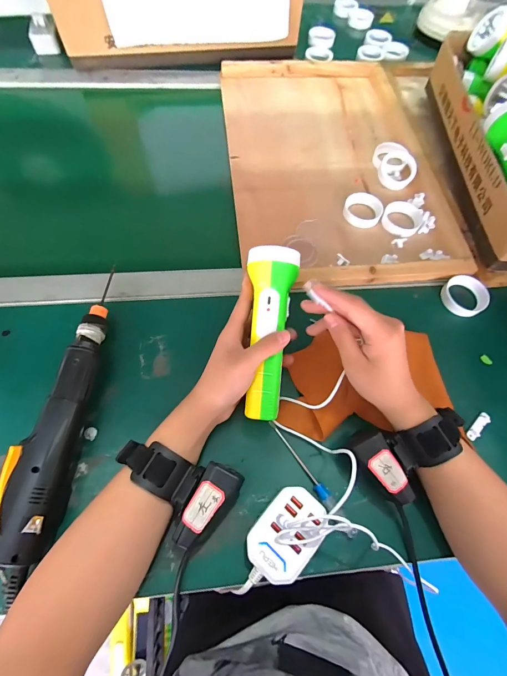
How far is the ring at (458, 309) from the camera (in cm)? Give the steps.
Edges: (440, 296), (490, 296)
True size ~ 6.5 cm
Apparent size = 490 - 440 = 50 px
Focal length ~ 320 px
Distance = focal length * true size / apparent size = 320 * 6.5 / 50 = 41.6 cm
